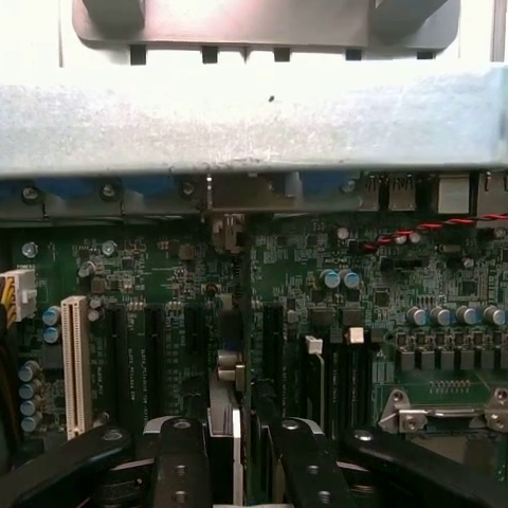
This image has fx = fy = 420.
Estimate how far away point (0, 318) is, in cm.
17.4
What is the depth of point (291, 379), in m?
0.221
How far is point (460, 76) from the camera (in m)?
0.064
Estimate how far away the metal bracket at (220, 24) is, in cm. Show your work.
Real size ≈ 20.7 cm
Opposite edges: (73, 24), (457, 24)
Apparent size = 457 - 73 = 384 px
Distance = focal length · real size / apparent size = 420 · 20.7 / 384 = 22.6 cm
